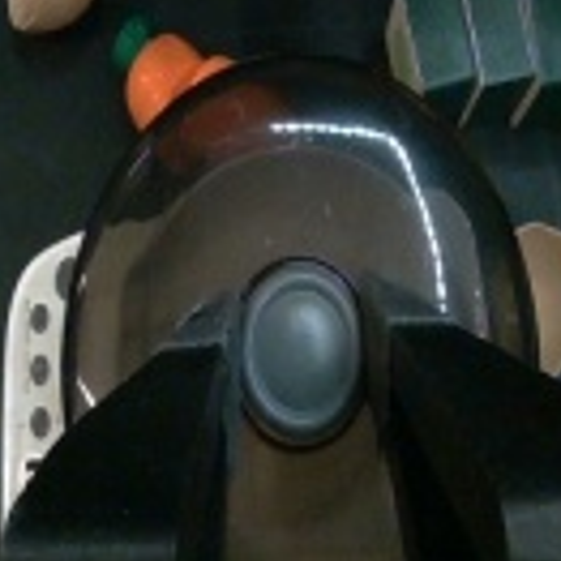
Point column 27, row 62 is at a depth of 29.1 centimeters.
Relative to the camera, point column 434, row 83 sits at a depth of 25.0 centimeters.
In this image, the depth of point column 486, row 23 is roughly 25.3 centimeters.
